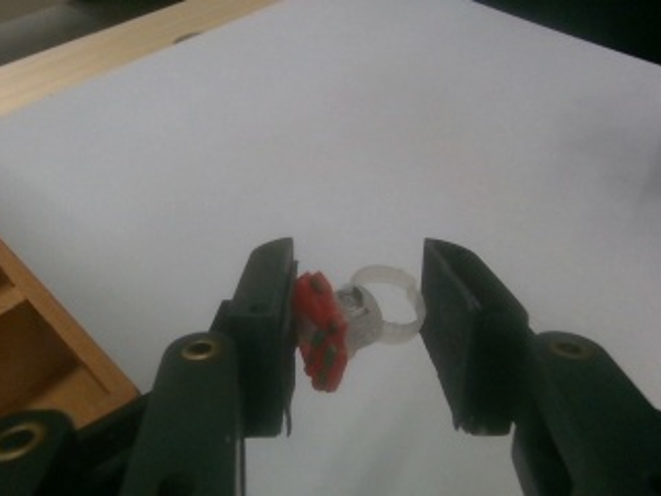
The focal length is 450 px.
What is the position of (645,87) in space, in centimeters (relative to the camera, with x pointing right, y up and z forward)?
(27.5, 14.0, 39.7)

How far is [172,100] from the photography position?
321 millimetres

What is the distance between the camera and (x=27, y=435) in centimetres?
5.6

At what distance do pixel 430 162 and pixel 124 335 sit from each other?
21.5 cm

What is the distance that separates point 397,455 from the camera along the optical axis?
187 millimetres

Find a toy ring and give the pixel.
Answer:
(364, 315)

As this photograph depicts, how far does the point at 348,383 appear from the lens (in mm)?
204

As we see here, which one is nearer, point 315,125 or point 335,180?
point 335,180

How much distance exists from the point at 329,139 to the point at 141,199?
13.0cm

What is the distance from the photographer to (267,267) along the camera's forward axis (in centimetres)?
8.7

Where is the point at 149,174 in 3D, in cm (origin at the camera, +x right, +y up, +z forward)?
(-11.2, 4.5, 27.3)

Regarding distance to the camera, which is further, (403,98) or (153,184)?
(403,98)

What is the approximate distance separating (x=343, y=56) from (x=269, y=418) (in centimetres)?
36.0

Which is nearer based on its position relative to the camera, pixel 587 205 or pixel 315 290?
pixel 315 290

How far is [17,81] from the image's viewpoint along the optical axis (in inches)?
14.08

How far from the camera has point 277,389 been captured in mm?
74

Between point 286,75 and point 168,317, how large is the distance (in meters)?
0.225

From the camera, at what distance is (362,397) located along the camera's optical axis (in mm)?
200
